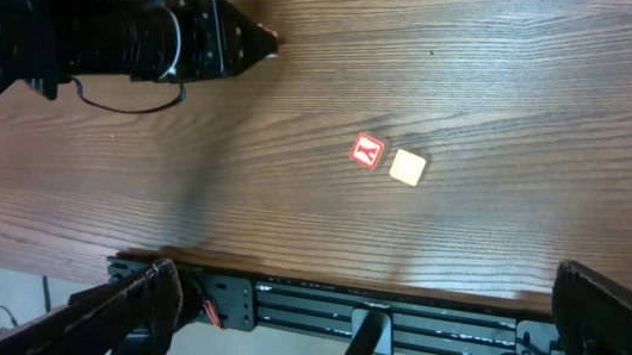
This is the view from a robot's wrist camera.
Where's the cream block located at (406, 168) relative to the claw, left or right?
[A] left [B] right
[B] right
Forward gap along the approach axis between gripper tips and the cream block located at (406, 168)?
[A] 0.48 m [B] 0.27 m
[B] 0.27 m
What's the forward offset of the red-K block located at (367, 150) from the fingertips along the tool axis?
[A] 0.11 m [B] 0.47 m [C] 0.29 m [D] 0.18 m
[C] 0.29 m
